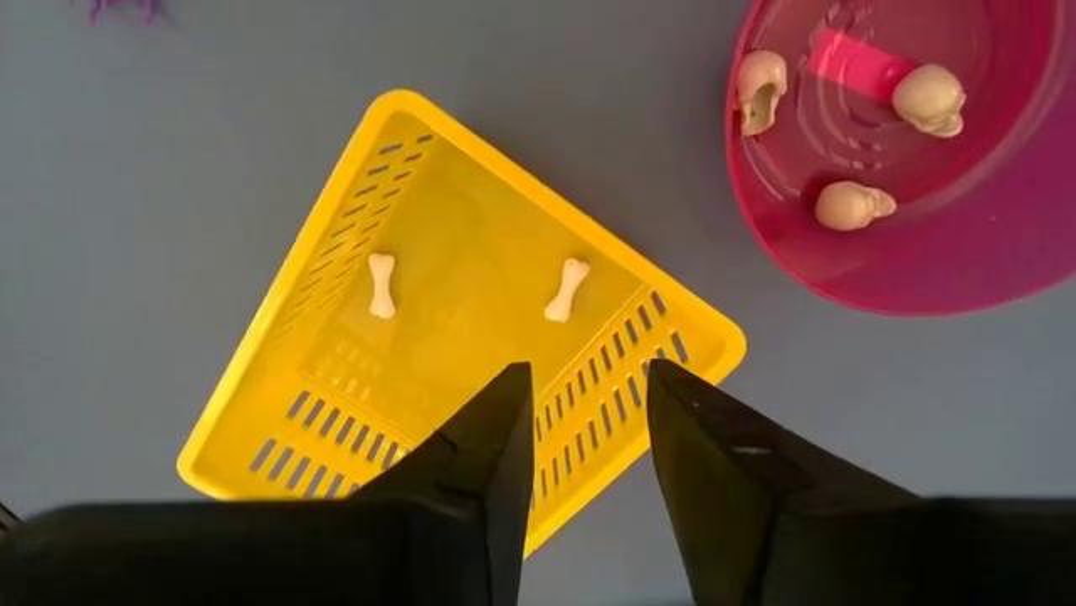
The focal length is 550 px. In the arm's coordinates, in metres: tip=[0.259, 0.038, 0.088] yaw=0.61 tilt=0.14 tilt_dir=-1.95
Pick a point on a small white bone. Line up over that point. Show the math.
Small white bone: at (559, 310)
Spot straight below the gripper: (601, 243)
Gap right in the picture ≈ -0.014 m
Gap up in the picture ≈ -0.024 m
Picture right, in the arm's axes = (cos(yaw), sin(yaw)) = (cos(0.61), sin(0.61)) = (0.820, 0.573)
Picture up, in the arm's axes = (-sin(yaw), cos(yaw)) = (-0.573, 0.820)
Move = gap right × picture right + gap up × picture up = -0.014 × (0.820, 0.573) + (-0.024) × (-0.573, 0.820) = (0.002, -0.028) m
New position = tip + move = (0.259, 0.038) + (0.002, -0.028) = (0.261, 0.010) m
Length of the move = √(0.002² + (-0.028)²) = 0.028 m
Already lined up (within 0.02 m)? 0.028 ≥ 0.02, so no
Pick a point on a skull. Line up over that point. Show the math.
Skull: at (928, 95)
Spot straight below the gripper: (601, 243)
Gap right in the picture ≈ 0.089 m
Gap up in the picture ≈ 0.050 m
Picture right, in the arm's axes = (cos(yaw), sin(yaw)) = (cos(0.61), sin(0.61)) = (0.820, 0.573)
Picture up, in the arm's axes = (-sin(yaw), cos(yaw)) = (-0.573, 0.820)
Move = gap right × picture right + gap up × picture up = 0.089 × (0.820, 0.573) + 0.050 × (-0.573, 0.820) = (0.044, 0.092) m
New position = tip + move = (0.259, 0.038) + (0.044, 0.092) = (0.303, 0.130) m
Length of the move = √(0.044² + 0.092²) = 0.102 m
Already lined up (within 0.02 m)? 0.102 ≥ 0.02, so no
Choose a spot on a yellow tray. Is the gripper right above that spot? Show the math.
Yellow tray: at (345, 381)
Spot straight below the gripper: (601, 243)
Gap right in the picture ≈ -0.100 m
Gap up in the picture ≈ -0.062 m
Picture right, in the arm's axes = (cos(yaw), sin(yaw)) = (cos(0.61), sin(0.61)) = (0.820, 0.573)
Picture up, in the arm's axes = (-sin(yaw), cos(yaw)) = (-0.573, 0.820)
Move = gap right × picture right + gap up × picture up = -0.100 × (0.820, 0.573) + (-0.062) × (-0.573, 0.820) = (-0.046, -0.108) m
New position = tip + move = (0.259, 0.038) + (-0.046, -0.108) = (0.213, -0.070) m
Length of the move = √((-0.046)² + (-0.108)²) = 0.117 m
Lined up (within 0.02 m)? 0.117 ≥ 0.02, so no
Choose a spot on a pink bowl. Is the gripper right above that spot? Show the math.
Pink bowl: at (972, 246)
Spot straight below the gripper: (601, 243)
Gap right in the picture ≈ 0.110 m
Gap up in the picture ≈ 0.009 m
Picture right, in the arm's axes = (cos(yaw), sin(yaw)) = (cos(0.61), sin(0.61)) = (0.820, 0.573)
Picture up, in the arm's axes = (-sin(yaw), cos(yaw)) = (-0.573, 0.820)
Move = gap right × picture right + gap up × picture up = 0.110 × (0.820, 0.573) + 0.009 × (-0.573, 0.820) = (0.085, 0.070) m
New position = tip + move = (0.259, 0.038) + (0.085, 0.070) = (0.344, 0.108) m
Length of the move = √(0.085² + 0.070²) = 0.110 m
Lined up (within 0.02 m)? 0.110 ≥ 0.02, so no
